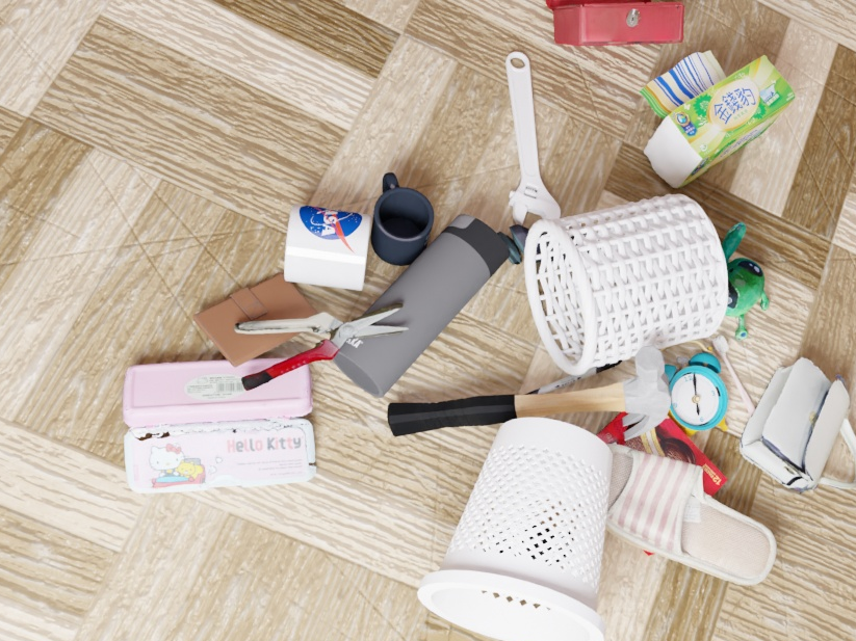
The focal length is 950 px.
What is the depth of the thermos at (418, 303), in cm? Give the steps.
Edges: (489, 227), (351, 380)
Actual size across the view ≈ 24.8 cm
Size in pixels = √((489 - 351)² + (380 - 227)²) = 206 px
Depth = focal length × actual size / size in pixels = 950 × 24.8 / 206 = 114.4 cm
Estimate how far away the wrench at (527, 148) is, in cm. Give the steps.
Edges: (509, 54), (543, 218)
Actual size across the view ≈ 22.6 cm
Size in pixels = √((543 - 509)² + (218 - 54)²) = 167 px
Depth = focal length × actual size / size in pixels = 950 × 22.6 / 167 = 128.6 cm
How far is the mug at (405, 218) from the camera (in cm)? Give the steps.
Edges: (394, 173), (394, 265)
Actual size across the view ≈ 11.3 cm
Size in pixels = 265 - 173 = 92 px
Depth = focal length × actual size / size in pixels = 950 × 11.3 / 92 = 116.7 cm
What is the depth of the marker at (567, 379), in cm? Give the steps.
Edges: (535, 394), (620, 360)
Actual size across the view ≈ 11.6 cm
Size in pixels = √((620 - 535)² + (394 - 360)²) = 92 px
Depth = focal length × actual size / size in pixels = 950 × 11.6 / 92 = 119.8 cm
